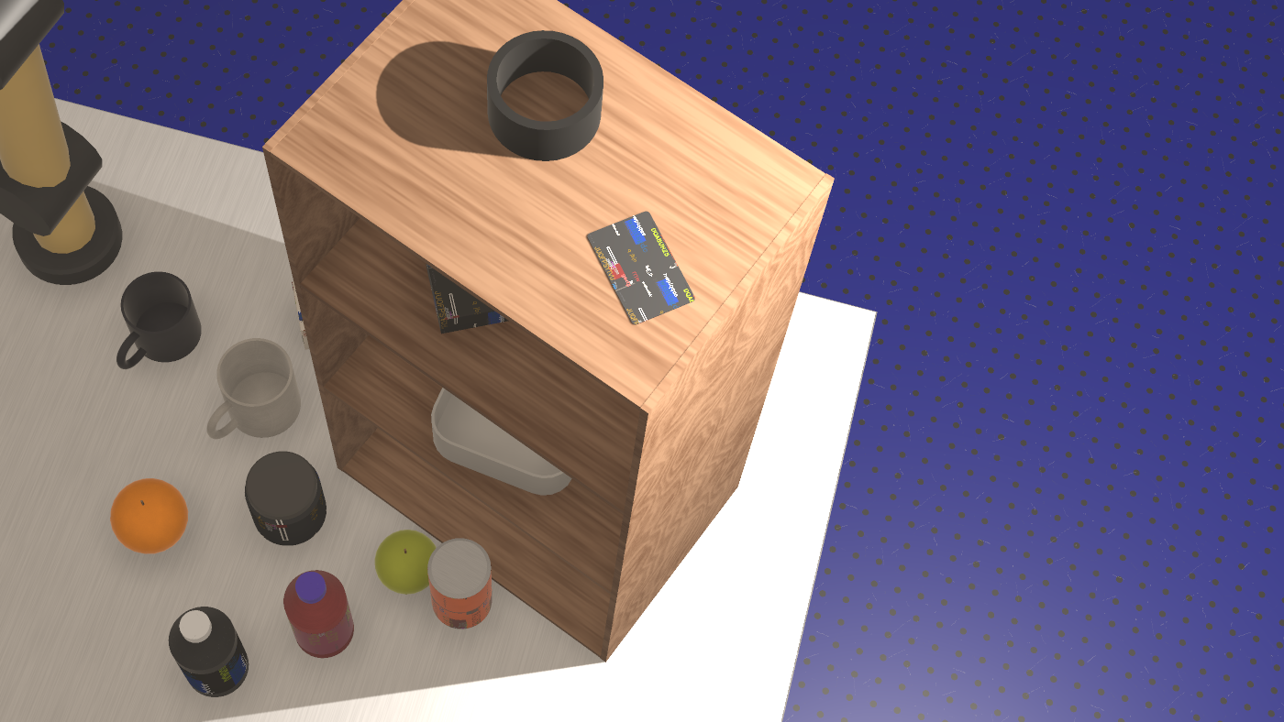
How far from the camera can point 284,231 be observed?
5.354 feet

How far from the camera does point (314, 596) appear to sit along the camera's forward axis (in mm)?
1931

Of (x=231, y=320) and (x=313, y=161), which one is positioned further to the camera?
(x=231, y=320)

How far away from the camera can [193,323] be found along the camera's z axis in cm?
216.7

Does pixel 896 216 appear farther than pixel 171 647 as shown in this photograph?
Yes

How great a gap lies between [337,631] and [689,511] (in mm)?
394

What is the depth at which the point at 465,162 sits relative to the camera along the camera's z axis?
1513 millimetres

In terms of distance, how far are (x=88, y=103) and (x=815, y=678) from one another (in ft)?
4.936

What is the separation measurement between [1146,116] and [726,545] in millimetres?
1489

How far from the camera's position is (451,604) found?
200.3cm

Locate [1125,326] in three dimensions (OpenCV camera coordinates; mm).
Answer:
(783, -56, 3095)

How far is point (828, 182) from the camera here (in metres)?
1.525

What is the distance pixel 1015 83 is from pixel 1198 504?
0.791 m

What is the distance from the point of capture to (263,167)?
2.308 m

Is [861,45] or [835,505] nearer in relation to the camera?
[835,505]

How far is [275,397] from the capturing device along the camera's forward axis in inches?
82.23

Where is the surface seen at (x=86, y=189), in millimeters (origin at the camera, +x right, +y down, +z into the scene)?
(-651, -202, 2241)
